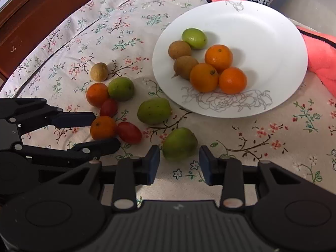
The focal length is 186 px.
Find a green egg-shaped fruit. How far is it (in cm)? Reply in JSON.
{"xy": [179, 144], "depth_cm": 16.2}
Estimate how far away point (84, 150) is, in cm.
14.6
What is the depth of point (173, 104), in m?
0.21
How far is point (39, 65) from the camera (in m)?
0.33
